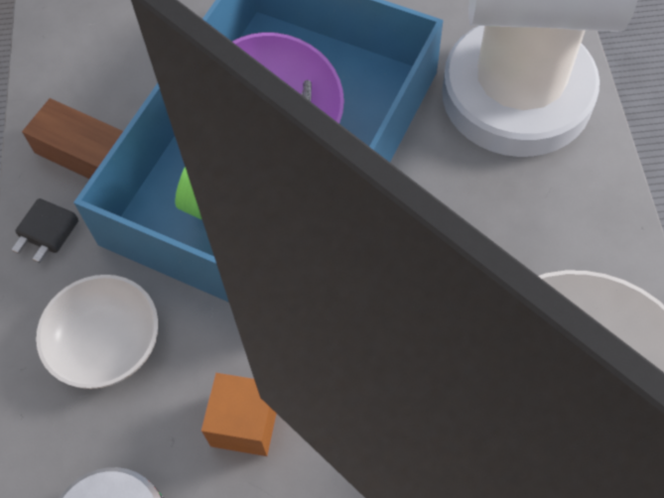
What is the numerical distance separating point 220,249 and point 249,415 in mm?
301

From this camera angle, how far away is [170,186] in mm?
800

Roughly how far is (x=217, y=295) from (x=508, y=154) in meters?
0.29

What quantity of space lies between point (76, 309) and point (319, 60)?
0.30m

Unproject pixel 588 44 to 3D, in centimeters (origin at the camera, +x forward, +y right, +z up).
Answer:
(86.6, 25.3, 20.3)

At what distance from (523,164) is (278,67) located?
240 mm

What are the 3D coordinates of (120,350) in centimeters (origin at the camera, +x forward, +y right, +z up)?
(72.7, -17.4, -8.4)

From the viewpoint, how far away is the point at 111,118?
0.84 m

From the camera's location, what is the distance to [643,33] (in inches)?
74.12

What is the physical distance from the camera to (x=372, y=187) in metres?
0.22

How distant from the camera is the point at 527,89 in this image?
76.3cm

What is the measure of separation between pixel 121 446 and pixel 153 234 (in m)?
0.17

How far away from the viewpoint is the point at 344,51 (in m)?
0.87

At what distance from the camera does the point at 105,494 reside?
2.109 feet

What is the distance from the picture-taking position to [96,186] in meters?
0.73

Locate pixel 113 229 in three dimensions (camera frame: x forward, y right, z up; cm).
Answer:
(72.3, -17.9, 1.6)

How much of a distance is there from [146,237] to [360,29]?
0.30 meters

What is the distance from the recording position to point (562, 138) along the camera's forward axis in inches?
31.08
